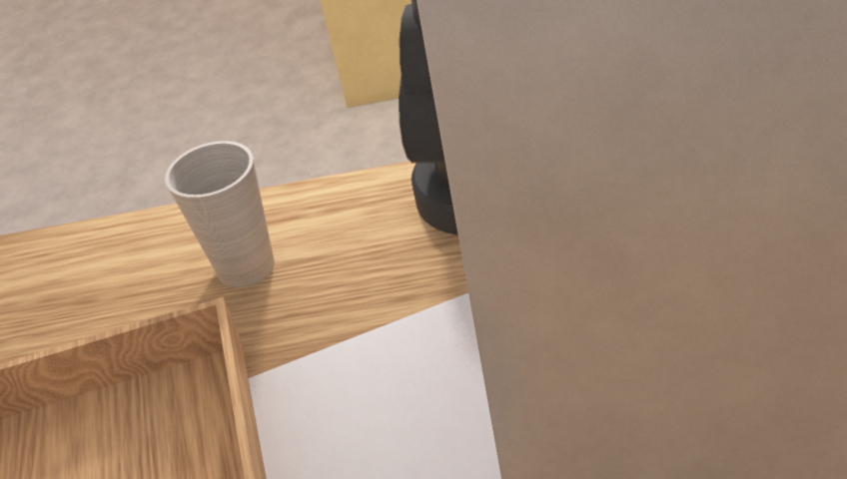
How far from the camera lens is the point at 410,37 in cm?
80.8

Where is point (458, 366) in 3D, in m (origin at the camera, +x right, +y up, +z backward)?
(0.027, -0.098, -0.773)

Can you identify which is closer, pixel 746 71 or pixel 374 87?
pixel 746 71

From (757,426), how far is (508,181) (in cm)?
22.3

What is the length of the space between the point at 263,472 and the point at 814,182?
0.443m

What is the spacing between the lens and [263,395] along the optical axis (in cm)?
78.2

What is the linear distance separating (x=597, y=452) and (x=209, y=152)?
1.480 ft

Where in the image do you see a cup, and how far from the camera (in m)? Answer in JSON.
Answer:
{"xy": [225, 211], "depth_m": 0.815}

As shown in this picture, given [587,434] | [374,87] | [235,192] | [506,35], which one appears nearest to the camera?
[506,35]

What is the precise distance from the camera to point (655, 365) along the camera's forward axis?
1.682 ft

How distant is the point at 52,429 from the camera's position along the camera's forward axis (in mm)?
788

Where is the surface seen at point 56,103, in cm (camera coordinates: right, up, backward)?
(-111.3, 41.3, -303.4)

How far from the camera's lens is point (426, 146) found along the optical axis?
0.839 metres

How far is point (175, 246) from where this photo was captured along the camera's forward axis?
0.940 m

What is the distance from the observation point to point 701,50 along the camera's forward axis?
389mm

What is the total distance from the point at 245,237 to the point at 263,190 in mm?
149

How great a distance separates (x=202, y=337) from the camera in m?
0.808

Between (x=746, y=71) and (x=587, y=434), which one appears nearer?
(x=746, y=71)
